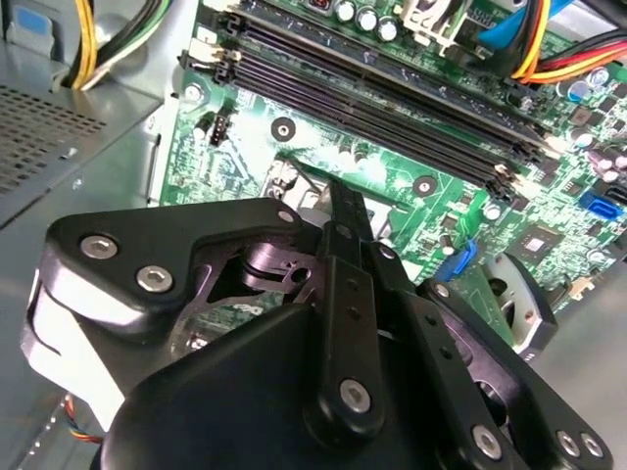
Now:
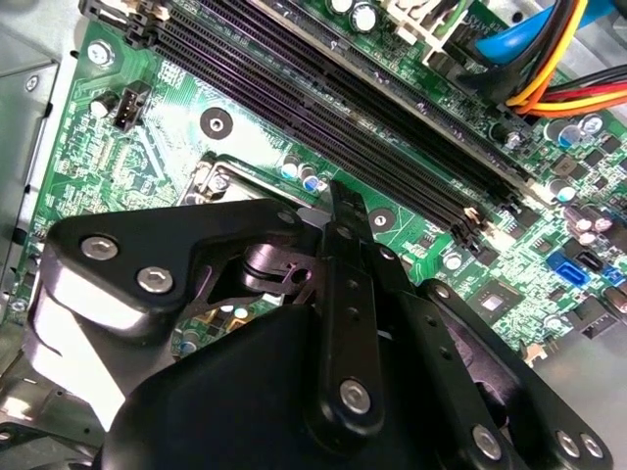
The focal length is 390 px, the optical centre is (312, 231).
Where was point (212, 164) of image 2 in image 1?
[283, 162]
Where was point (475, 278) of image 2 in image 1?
[515, 224]
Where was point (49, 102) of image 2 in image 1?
[159, 133]
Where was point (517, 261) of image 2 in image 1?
[552, 205]
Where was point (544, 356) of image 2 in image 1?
[591, 287]
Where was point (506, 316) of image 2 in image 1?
[549, 255]
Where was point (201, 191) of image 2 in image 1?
[277, 183]
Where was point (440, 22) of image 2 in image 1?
[446, 25]
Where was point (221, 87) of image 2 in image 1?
[284, 101]
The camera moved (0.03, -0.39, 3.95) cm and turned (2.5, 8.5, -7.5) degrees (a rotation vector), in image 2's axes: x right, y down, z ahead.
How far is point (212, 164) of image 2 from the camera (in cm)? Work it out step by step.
Same point in image 1: (283, 162)
Lens distortion: small
Without the rotation = (283, 162) rotated by (-2.5, -8.5, 7.5) degrees = (233, 171)
Disparity in x = 233 - 212 = 21 px
Pixels from centre = 233 - 312 = -79 px
Depth = (focal length · move right - pixels from centre · move ahead) / disparity = (390 · 0.03 - (-79) · 3.95) / 21 = (11.7 - (-312.05)) / 21 = 323.75 / 21 = 15.4 cm
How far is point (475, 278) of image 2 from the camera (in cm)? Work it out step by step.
Same point in image 1: (515, 224)
Lens distortion: small
Without the rotation = (515, 224) rotated by (-2.5, -8.5, 7.5) degrees = (445, 262)
Disparity in x = 445 - 475 = -30 px
Pixels from centre = 445 - 312 = 133 px
Depth = (focal length · move right - pixels from centre · move ahead) / disparity = (390 · 0.03 - 133 · 3.95) / (-30) = (11.7 - 525.35) / (-30) = -513.65 / (-30) = 17.1 cm
